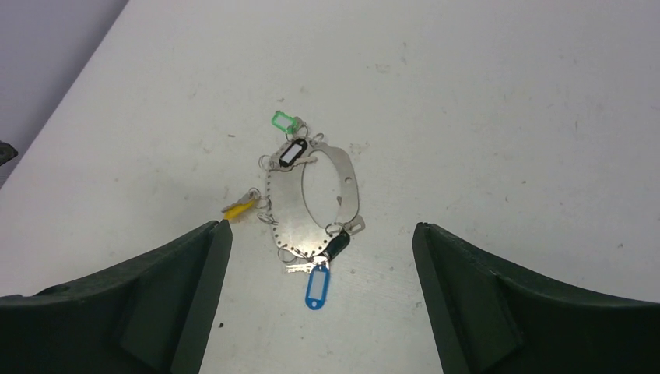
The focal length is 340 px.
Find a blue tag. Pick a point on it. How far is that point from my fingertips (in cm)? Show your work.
Where the fingertips would meet: pixel (320, 228), depth ≈ 14.9 cm
Blue tag: pixel (319, 276), depth ≈ 38.3 cm
Ahead = object depth − fingertip depth = 38.3 − 14.9 = 23.4 cm
Right of the fingertips ≈ -0.6 cm
Down from the fingertips ≈ 8.4 cm
Distance = √(ahead² + right² + down²) = √(23.4² + (-0.6)² + 8.4²) = 24.9 cm
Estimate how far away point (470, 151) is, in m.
0.411
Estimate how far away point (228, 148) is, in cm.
49.6
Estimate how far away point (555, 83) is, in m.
0.425
